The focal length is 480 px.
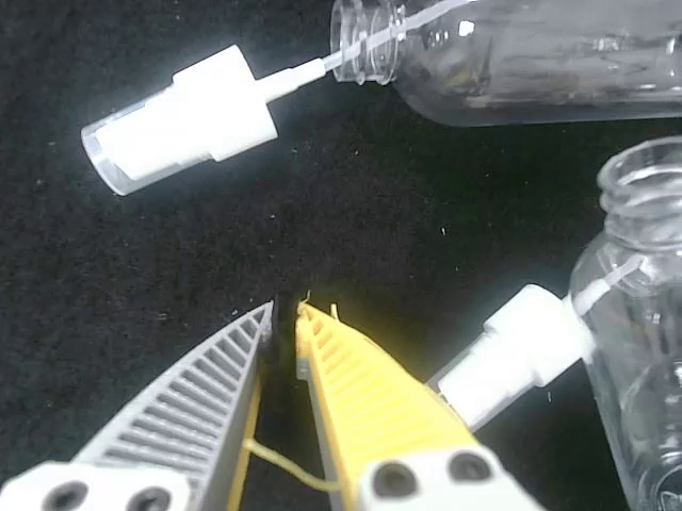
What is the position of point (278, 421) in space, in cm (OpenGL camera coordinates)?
(-1.4, -4.7, -13.2)

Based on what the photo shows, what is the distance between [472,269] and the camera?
14.2 cm

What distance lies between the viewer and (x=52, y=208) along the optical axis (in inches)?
5.04

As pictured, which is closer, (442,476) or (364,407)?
(442,476)

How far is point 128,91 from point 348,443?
10.6cm

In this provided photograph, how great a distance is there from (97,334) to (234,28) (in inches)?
3.59

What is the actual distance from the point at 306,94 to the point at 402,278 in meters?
0.059

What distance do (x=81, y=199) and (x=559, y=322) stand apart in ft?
0.405

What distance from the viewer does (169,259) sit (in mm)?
131

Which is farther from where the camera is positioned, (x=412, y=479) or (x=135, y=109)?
(x=135, y=109)

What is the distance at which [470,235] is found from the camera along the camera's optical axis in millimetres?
142

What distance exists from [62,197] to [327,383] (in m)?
0.085

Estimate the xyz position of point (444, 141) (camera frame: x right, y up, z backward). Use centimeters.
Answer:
(3.3, 3.2, -14.2)

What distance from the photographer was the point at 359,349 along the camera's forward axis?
113 millimetres

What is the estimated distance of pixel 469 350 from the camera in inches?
4.92

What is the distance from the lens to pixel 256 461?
0.434 feet

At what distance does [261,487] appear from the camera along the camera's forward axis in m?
0.132

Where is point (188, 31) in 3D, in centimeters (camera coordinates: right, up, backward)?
(-3.9, 6.0, -13.4)

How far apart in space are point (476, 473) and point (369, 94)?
102mm

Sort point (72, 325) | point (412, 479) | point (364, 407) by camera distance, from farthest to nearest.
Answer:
point (72, 325)
point (364, 407)
point (412, 479)

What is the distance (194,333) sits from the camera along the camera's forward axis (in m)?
0.131

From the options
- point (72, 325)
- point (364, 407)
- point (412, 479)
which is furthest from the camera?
point (72, 325)

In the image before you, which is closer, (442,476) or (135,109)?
(442,476)
